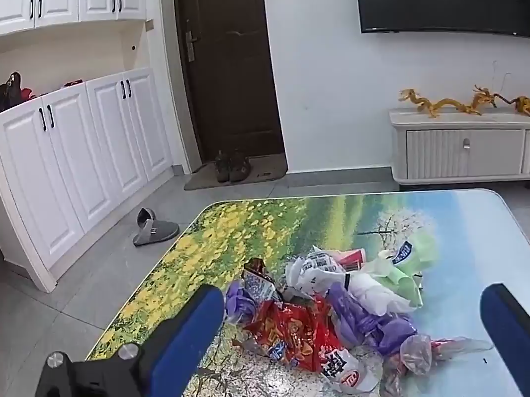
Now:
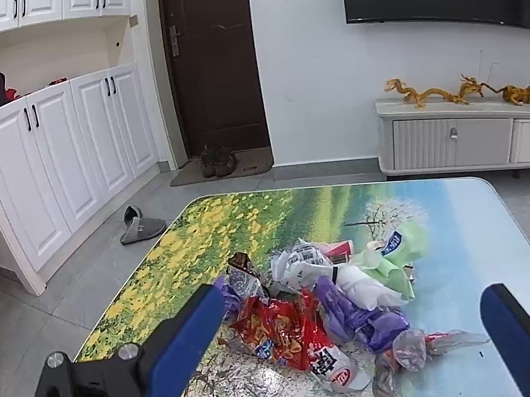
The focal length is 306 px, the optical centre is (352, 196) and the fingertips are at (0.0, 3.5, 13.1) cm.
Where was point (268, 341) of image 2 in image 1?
[281, 343]
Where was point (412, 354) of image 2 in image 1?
[419, 358]
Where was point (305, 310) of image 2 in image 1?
[317, 315]
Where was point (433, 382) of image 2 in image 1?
[437, 386]
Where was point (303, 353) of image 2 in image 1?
[314, 355]
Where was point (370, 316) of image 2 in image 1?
[379, 322]
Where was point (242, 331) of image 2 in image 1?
[256, 333]
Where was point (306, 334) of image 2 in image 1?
[318, 337]
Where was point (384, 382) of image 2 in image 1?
[391, 384]
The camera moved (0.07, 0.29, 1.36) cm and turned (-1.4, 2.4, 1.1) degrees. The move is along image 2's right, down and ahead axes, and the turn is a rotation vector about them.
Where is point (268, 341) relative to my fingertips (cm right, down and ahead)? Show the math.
Match in image 1: (281, 343)
Lens distortion: too large to triangulate
Depth by eye ≈ 24.8 cm
Right of the camera ≈ -7.6 cm
Down from the camera ≈ 13.2 cm
From the fingertips = (right, down, depth) − fingertips = (-7.6, 13.2, 24.8) − (0.0, 3.5, 13.1) = (-7.6, 9.7, 11.7) cm
Would closing now pinch that exact spot? no
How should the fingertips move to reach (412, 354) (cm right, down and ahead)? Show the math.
Match in image 1: (419, 358)
Lens distortion: too large to triangulate
Depth by eye ≈ 20.9 cm
Right of the camera ≈ 4.6 cm
Down from the camera ≈ 12.1 cm
From the fingertips = (right, down, depth) − fingertips = (4.6, 12.1, 20.9) − (0.0, 3.5, 13.1) = (4.6, 8.6, 7.8) cm
Would closing now pinch that exact spot? no
